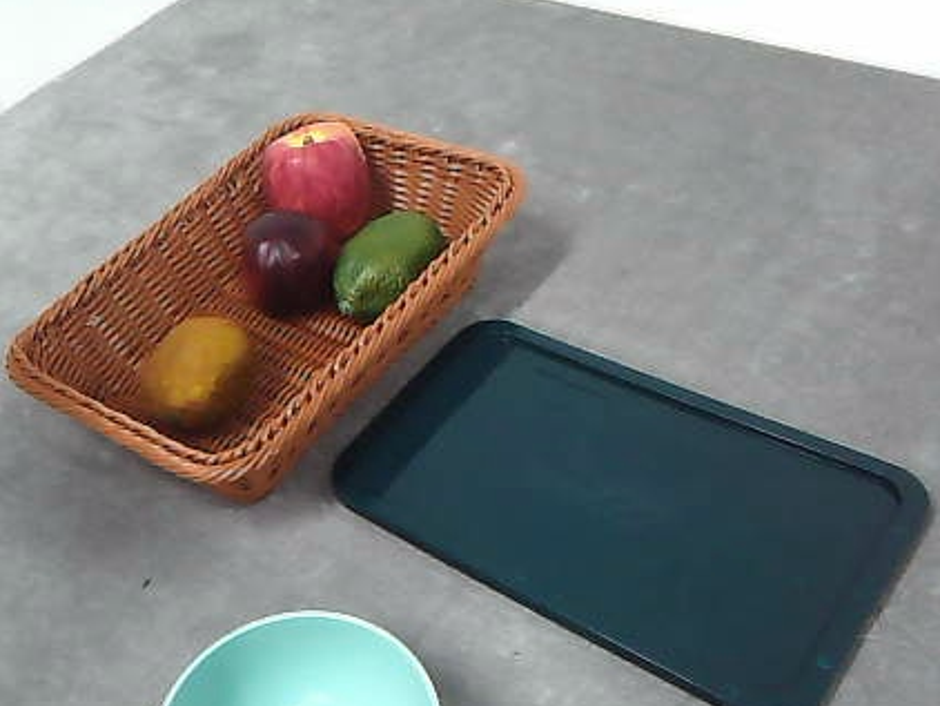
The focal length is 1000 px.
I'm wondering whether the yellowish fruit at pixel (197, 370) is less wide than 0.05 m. Nope
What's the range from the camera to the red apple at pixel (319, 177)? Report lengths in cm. It's roughly 61.8 cm from the lens.
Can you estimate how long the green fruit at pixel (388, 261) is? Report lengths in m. It comes to about 0.075 m.
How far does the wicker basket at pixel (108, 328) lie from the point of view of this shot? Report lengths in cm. It's 60.7 cm away.
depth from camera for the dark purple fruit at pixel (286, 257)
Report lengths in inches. Roughly 23.2 in.
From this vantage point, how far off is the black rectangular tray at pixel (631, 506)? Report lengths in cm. The depth is 51.0 cm.
